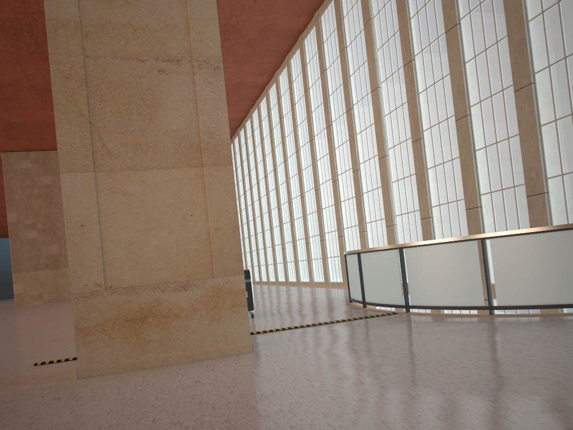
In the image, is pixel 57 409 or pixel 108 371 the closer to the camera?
pixel 57 409

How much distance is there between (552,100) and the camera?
52.3 ft

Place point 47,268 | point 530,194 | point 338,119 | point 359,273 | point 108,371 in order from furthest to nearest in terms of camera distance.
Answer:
1. point 47,268
2. point 338,119
3. point 530,194
4. point 359,273
5. point 108,371

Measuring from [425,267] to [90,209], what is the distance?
764cm

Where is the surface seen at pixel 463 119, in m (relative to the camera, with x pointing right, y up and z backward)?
(6.78, 3.64, -19.93)

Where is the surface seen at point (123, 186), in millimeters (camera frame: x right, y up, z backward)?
(-2899, 500, -9164)

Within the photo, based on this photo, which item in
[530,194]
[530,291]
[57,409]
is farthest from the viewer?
[530,194]

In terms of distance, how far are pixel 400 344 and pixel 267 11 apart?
28605 mm

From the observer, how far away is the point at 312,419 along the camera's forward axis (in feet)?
16.3

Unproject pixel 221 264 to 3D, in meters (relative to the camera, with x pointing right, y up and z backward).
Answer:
(-1.21, -0.92, -9.45)

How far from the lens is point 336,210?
32.7 m

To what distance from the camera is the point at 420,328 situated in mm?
10144

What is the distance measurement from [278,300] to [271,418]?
17.2 meters

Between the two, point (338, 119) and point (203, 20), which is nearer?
point (203, 20)

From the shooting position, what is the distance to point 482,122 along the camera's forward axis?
1907 centimetres

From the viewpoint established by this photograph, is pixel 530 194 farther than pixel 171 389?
Yes

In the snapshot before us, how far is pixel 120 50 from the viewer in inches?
372

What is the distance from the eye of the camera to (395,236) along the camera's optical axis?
25668mm

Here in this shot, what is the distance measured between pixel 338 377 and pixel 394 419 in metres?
1.99

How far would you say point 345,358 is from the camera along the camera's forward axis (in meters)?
7.92

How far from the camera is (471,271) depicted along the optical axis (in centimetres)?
1124

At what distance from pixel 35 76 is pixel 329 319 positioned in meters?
34.7

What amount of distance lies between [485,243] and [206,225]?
5.99 m
